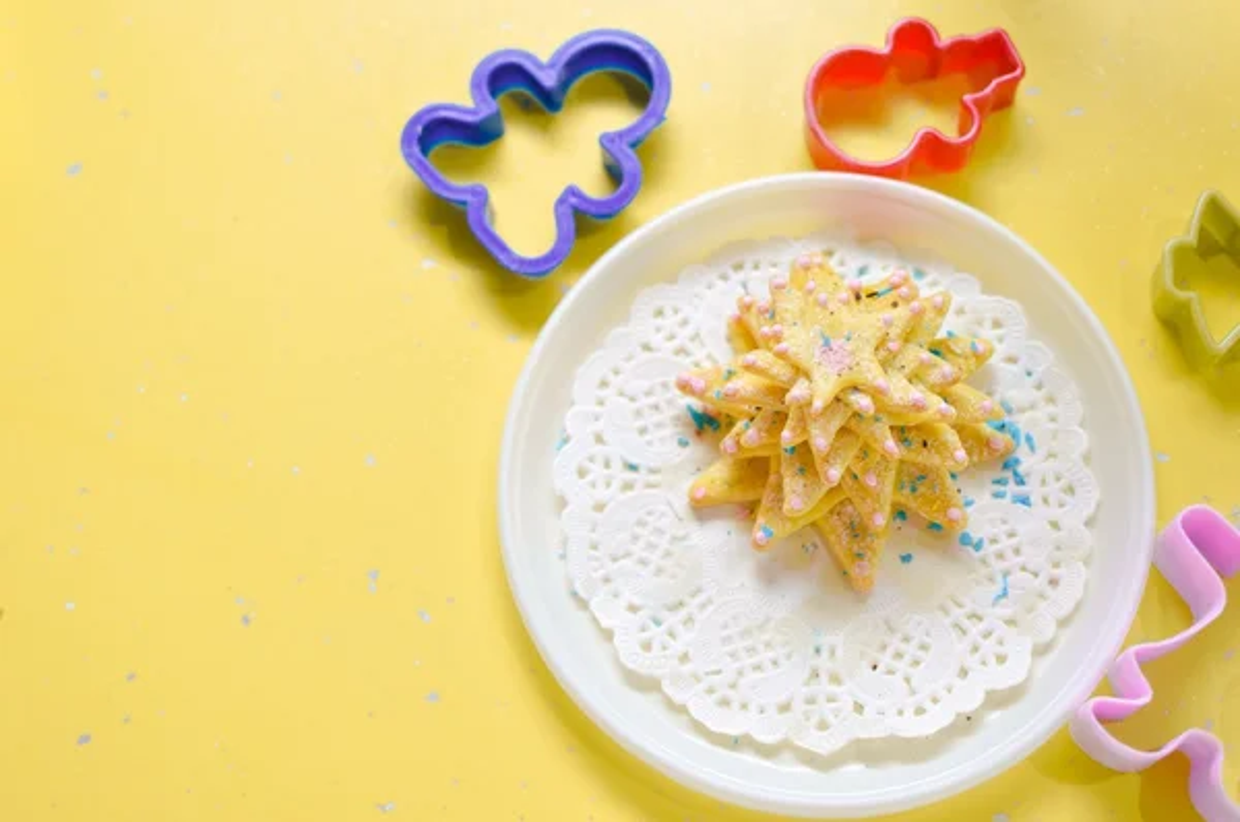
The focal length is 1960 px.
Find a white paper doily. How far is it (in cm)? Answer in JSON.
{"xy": [794, 591], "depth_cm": 59.3}
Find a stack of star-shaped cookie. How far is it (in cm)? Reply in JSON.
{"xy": [846, 412], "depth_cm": 55.8}
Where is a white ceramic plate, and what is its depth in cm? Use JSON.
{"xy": [860, 763], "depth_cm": 58.3}
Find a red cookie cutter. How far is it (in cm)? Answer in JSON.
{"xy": [916, 67], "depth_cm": 65.9}
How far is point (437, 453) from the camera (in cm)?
62.7
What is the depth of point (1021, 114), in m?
0.658
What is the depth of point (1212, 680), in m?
0.590
